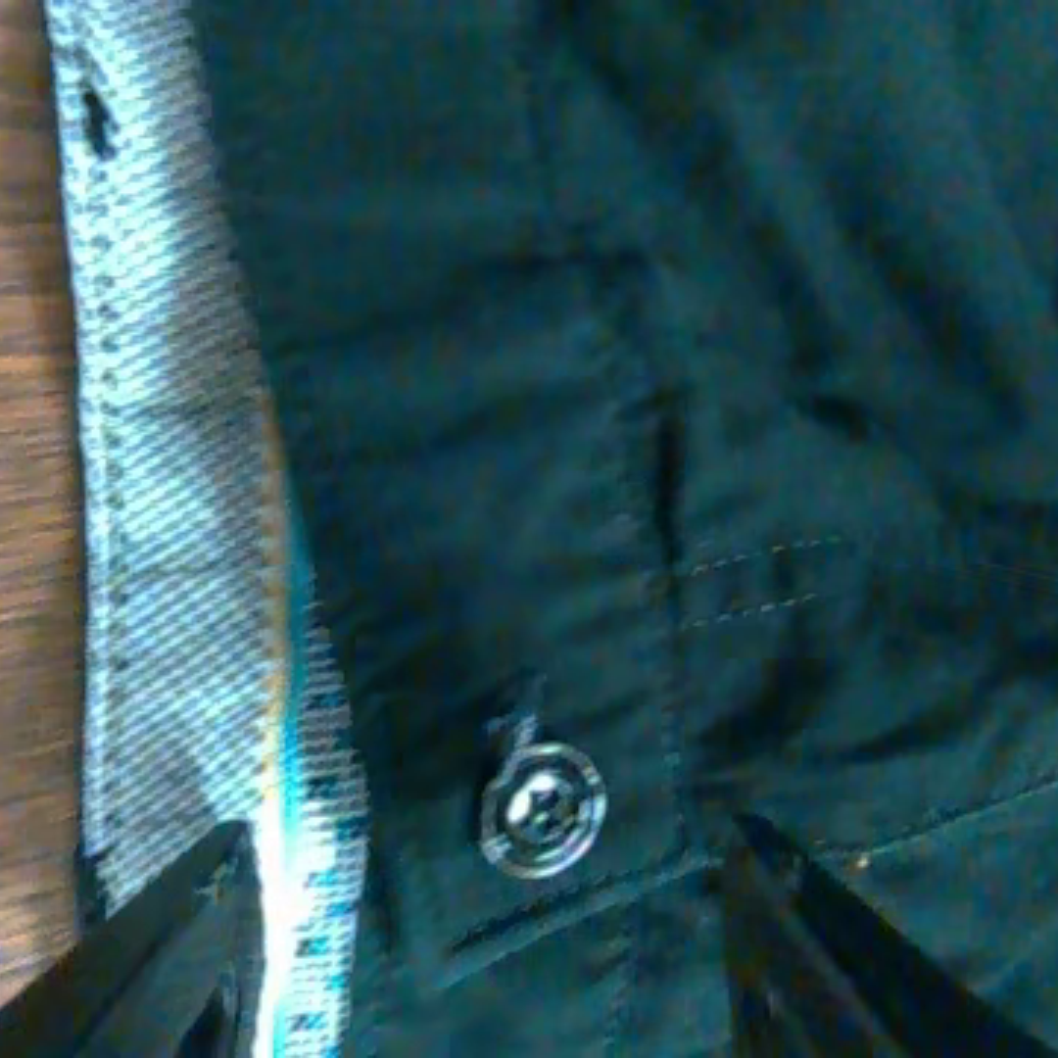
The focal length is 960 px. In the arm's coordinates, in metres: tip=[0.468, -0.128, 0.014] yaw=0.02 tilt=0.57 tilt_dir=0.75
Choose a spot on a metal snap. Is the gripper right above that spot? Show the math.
Metal snap: at (542, 809)
Spot straight below the gripper: (445, 823)
Gap right in the picture ≈ 0.012 m
Gap up in the picture ≈ 0.001 m
Picture right, in the arm's axes = (cos(yaw), sin(yaw)) = (cos(0.02), sin(0.02)) = (1.000, 0.020)
Picture up, in the arm's axes = (-sin(yaw), cos(yaw)) = (-0.020, 1.000)
Move = gap right × picture right + gap up × picture up = 0.012 × (1.000, 0.020) + 0.001 × (-0.020, 1.000) = (0.012, 0.001) m
Goal = tip + move = (0.468, -0.128) + (0.012, 0.001) = (0.480, -0.127) m
Length of the move = √(0.012² + 0.001²) = 0.012 m
Lined up (within 0.02 m)? 0.012 < 0.02, so yes
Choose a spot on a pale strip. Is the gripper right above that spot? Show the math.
Pale strip: at (157, 530)
Spot straight below the gripper: (445, 823)
Gap right in the picture ≈ -0.029 m
Gap up in the picture ≈ 0.034 m
Picture right, in the arm's axes = (cos(yaw), sin(yaw)) = (cos(0.02), sin(0.02)) = (1.000, 0.020)
Picture up, in the arm's axes = (-sin(yaw), cos(yaw)) = (-0.020, 1.000)
Move = gap right × picture right + gap up × picture up = -0.029 × (1.000, 0.020) + 0.034 × (-0.020, 1.000) = (-0.030, 0.033) m
Goal = tip + move = (0.468, -0.128) + (-0.030, 0.033) = (0.438, -0.095) m
Length of the move = √((-0.030)² + 0.033²) = 0.045 m
Lined up (within 0.02 m)? 0.045 ≥ 0.02, so no
